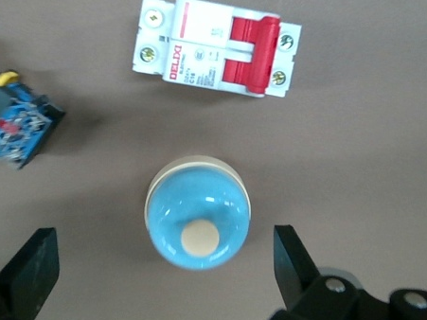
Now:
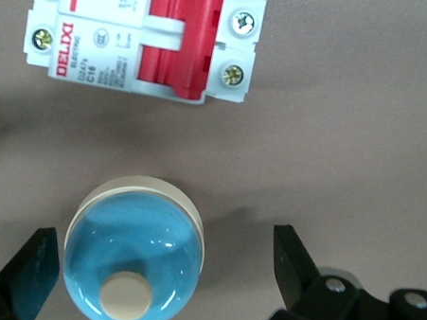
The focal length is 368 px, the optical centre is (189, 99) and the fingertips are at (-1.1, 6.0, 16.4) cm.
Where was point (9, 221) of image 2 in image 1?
[99, 190]
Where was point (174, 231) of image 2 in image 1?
[231, 193]
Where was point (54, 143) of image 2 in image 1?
[136, 130]
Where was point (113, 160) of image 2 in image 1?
[180, 142]
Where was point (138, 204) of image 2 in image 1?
[204, 174]
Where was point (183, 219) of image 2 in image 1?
[235, 185]
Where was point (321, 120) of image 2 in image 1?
[338, 111]
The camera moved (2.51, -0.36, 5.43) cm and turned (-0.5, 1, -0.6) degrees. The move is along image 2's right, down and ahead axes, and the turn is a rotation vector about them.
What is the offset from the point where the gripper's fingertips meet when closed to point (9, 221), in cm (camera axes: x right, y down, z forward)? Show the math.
Same point in image 1: (99, 190)
Lens distortion: small
Without the rotation = (99, 190) rotated by (0.5, -1, 0.6) degrees = (91, 186)
Parallax in x = 91 − 9 = 82 px
Pixels from centre = 91 − 189 = -98 px
Depth = (focal length × move right − pixels from centre × move ahead) ÷ parallax = (368 × 2.51 − (-98) × 5.43) ÷ 82 = (923.68 − (-532.14)) ÷ 82 = 1455.82 ÷ 82 = 17.8 cm
Right of the camera = (x − centre x) × depth ÷ focal length = (9 − 189) × 17.8 ÷ 368 = -8.7 cm
Down from the camera = (y − centre y) × depth ÷ focal length = (221 − 99) × 17.8 ÷ 368 = 5.9 cm
Offset = (right, down, depth) − fingertips = (-8.7, 5.9, 17.8) − (-1.1, 6.0, 16.4) = (-7.6, -0.1, 1.4) cm
Between the fingers? no
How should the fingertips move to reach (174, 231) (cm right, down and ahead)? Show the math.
Same point in image 1: (231, 193)
Lens distortion: small
Without the rotation = (231, 193) rotated by (0.5, -1, 0.6) degrees = (223, 190)
Parallax in x = 223 − 174 = 49 px
Pixels from centre = 223 − 189 = 34 px
Depth = (focal length × move right − pixels from centre × move ahead) ÷ parallax = (368 × 2.51 − 34 × 5.43) ÷ 49 = (923.68 − 184.62) ÷ 49 = 739.06 ÷ 49 = 15.1 cm
Right of the camera = (x − centre x) × depth ÷ focal length = (174 − 189) × 15.1 ÷ 368 = -0.6 cm
Down from the camera = (y − centre y) × depth ÷ focal length = (231 − 99) × 15.1 ÷ 368 = 5.4 cm
Offset = (right, down, depth) − fingertips = (-0.6, 5.4, 15.1) − (-1.1, 6.0, 16.4) = (0.5, -0.6, -1.3) cm
Between the fingers? yes
